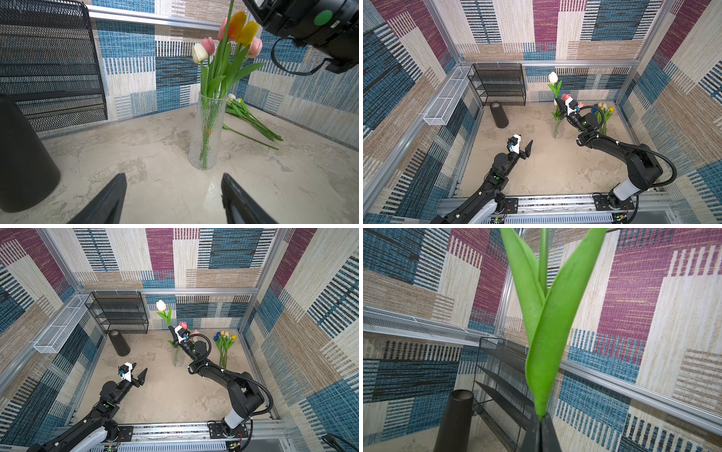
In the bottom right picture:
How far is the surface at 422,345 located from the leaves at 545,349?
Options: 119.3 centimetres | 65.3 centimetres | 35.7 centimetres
65.3 centimetres

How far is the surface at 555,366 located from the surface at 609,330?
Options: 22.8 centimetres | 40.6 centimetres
40.6 centimetres

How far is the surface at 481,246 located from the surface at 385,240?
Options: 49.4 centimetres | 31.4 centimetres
31.4 centimetres

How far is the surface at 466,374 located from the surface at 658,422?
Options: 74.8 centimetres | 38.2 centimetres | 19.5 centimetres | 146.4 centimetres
74.8 centimetres

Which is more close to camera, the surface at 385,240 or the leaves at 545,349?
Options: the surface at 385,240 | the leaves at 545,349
the leaves at 545,349

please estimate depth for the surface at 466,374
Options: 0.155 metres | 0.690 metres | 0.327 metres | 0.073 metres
0.690 metres

